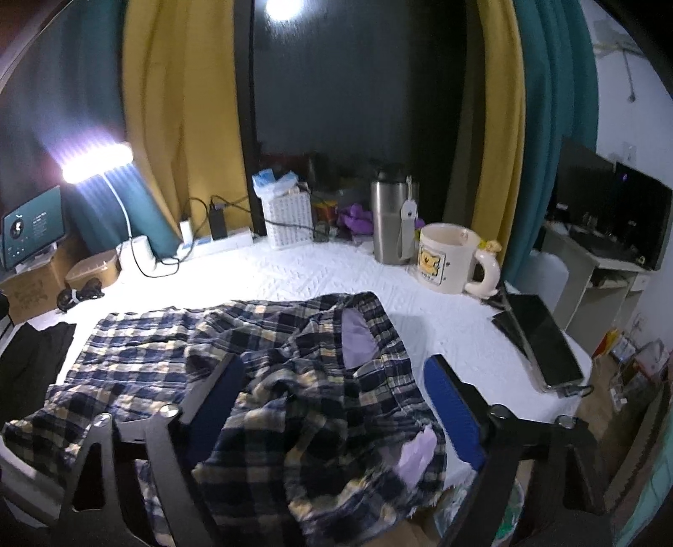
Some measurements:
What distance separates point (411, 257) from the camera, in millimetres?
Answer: about 452 millimetres
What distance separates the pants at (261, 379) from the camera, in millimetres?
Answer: about 201 millimetres
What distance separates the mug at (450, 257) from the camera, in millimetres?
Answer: about 347 millimetres
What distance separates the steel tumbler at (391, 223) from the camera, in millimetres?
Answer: about 415 millimetres
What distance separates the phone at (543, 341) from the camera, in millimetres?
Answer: about 246 millimetres
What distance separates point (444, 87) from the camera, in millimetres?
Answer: about 535 millimetres
